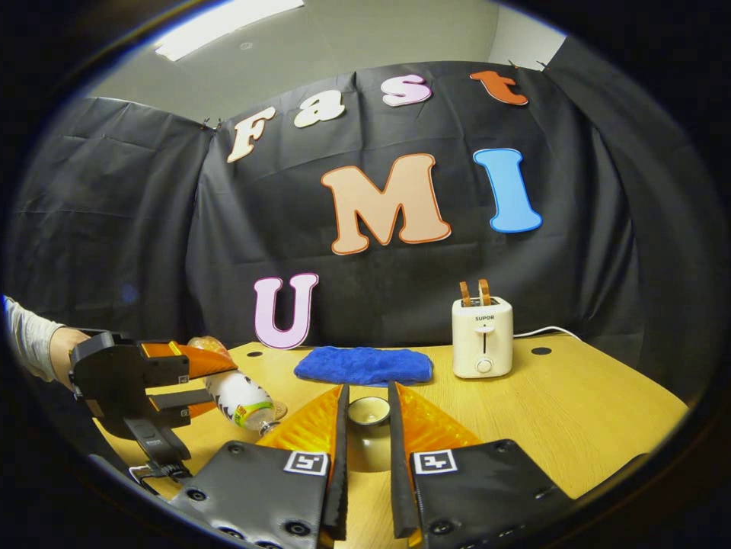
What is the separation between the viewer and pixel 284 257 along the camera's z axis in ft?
2.783

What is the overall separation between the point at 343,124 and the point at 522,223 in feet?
2.492

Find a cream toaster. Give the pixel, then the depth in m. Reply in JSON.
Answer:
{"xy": [483, 347], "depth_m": 0.404}

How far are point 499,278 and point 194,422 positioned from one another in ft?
2.703

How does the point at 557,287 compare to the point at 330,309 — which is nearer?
the point at 557,287

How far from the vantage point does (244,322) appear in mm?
912

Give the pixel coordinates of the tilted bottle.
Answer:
(239, 396)

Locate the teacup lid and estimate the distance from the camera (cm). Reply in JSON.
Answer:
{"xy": [368, 412], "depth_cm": 11.7}

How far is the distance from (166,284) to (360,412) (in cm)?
122.0

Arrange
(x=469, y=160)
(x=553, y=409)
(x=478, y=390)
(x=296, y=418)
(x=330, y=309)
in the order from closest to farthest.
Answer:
(x=296, y=418)
(x=553, y=409)
(x=478, y=390)
(x=469, y=160)
(x=330, y=309)

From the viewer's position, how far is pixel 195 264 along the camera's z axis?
3.291ft

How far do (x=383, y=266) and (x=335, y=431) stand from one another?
0.657m

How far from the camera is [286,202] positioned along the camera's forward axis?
842 mm

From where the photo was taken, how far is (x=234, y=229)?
3.045 ft

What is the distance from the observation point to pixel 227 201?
37.60 inches

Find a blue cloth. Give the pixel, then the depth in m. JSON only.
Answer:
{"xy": [364, 365], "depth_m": 0.526}

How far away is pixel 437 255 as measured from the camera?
26.62 inches

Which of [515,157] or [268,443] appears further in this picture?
[515,157]

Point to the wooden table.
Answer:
(566, 403)

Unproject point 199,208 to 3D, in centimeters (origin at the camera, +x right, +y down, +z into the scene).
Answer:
(-85.3, -38.8, 99.4)

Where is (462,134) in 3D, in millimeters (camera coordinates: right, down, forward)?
(315, -525, 632)

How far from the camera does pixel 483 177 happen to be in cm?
61.5
